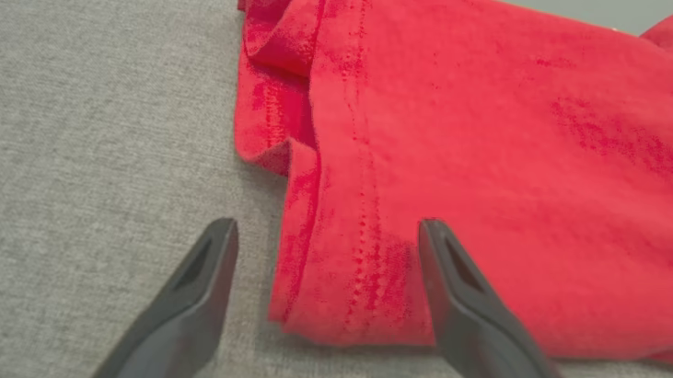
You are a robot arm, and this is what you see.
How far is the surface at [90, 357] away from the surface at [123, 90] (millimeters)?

Approx. 97 mm.

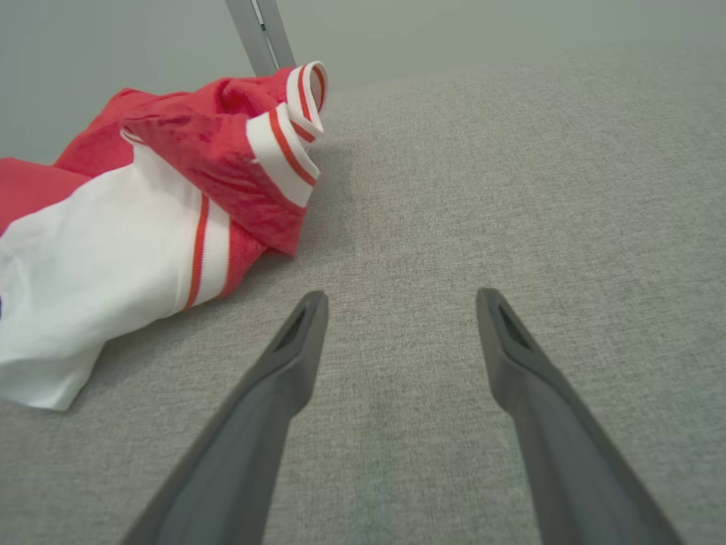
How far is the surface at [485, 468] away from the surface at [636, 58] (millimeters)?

Approx. 357 mm.

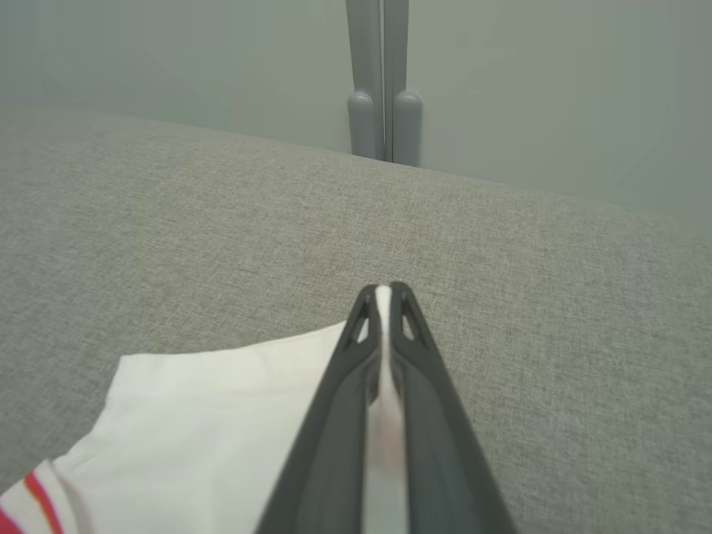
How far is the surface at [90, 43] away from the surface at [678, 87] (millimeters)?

Approx. 805 mm.

